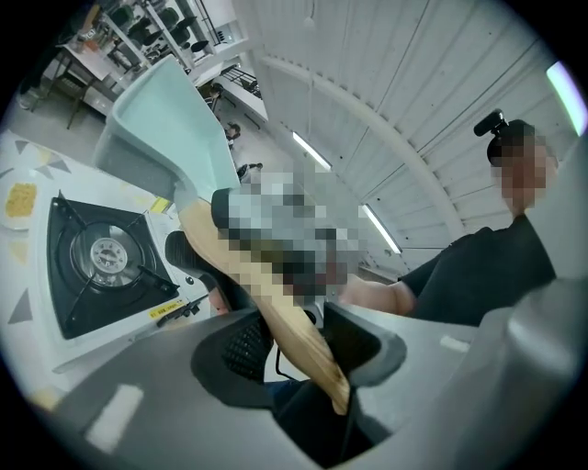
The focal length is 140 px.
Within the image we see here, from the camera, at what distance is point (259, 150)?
435.5 centimetres

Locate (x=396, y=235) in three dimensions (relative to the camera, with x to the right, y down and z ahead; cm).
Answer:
(225.9, -6.4, 278.0)

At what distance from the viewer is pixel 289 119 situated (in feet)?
9.84

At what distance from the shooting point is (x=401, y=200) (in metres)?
2.03

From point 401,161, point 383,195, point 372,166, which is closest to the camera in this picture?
point 401,161

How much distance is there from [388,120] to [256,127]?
4.81 m

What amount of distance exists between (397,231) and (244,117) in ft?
20.77

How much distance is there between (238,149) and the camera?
167.08 inches

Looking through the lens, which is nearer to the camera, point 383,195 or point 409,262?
point 383,195

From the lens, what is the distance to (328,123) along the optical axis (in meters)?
2.14

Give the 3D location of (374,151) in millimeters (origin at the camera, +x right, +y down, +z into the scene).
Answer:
(1218, -1366, 1825)

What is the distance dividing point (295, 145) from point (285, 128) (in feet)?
1.99

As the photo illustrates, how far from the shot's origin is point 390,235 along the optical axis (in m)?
2.46

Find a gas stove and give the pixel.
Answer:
(102, 258)

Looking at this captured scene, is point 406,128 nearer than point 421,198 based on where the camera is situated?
Yes

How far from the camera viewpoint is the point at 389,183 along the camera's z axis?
6.604ft

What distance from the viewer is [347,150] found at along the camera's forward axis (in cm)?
230.0

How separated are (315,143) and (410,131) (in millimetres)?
2346
